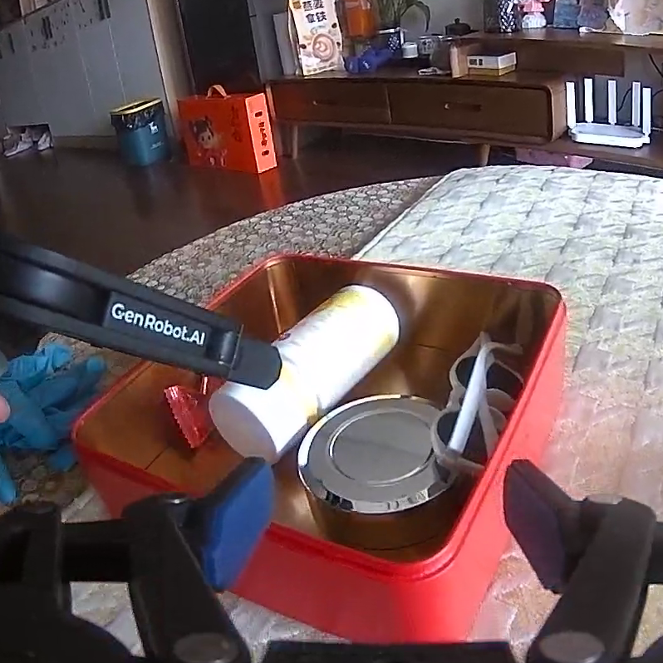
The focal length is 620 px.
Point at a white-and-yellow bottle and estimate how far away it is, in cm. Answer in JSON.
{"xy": [313, 371], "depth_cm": 29.8}
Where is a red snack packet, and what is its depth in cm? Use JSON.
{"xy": [184, 413], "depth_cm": 31.1}
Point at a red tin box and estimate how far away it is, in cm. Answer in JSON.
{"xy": [405, 579], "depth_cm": 17.8}
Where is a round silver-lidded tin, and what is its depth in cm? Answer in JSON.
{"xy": [375, 450], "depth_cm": 26.5}
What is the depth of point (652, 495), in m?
0.260
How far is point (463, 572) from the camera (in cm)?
19.4
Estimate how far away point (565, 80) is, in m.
1.678
